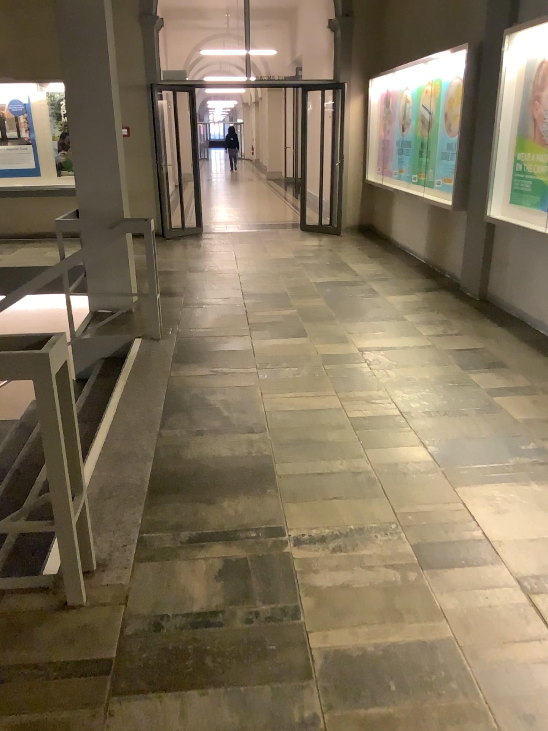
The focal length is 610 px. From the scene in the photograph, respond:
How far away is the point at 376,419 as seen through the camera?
3.31 meters

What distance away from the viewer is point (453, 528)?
2398mm

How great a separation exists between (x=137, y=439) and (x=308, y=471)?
928mm

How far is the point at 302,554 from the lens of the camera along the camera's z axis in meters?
2.26

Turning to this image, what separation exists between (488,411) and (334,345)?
1327 millimetres

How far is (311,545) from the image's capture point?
231 cm

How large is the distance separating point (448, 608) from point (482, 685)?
302 millimetres

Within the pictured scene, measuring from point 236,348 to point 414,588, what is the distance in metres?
2.57

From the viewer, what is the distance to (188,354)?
4293 millimetres

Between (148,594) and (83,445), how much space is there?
47.2 inches

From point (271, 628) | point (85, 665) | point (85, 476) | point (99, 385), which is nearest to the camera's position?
point (85, 665)

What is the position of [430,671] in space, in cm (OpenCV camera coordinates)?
(46, 91, 176)

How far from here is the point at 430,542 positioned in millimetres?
2318

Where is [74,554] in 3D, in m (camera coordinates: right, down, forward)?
(-0.66, 0.65, 2.01)

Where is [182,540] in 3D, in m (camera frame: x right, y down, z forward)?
(-0.35, 0.71, 2.35)

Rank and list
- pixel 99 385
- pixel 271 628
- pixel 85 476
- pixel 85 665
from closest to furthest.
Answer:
pixel 85 665 < pixel 271 628 < pixel 85 476 < pixel 99 385

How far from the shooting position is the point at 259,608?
2.01 metres

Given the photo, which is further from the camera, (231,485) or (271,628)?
(231,485)

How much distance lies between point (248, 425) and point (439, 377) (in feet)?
4.48

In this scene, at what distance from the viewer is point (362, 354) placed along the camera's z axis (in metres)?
4.26

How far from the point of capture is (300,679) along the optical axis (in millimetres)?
1740

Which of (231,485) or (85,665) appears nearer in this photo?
(85,665)
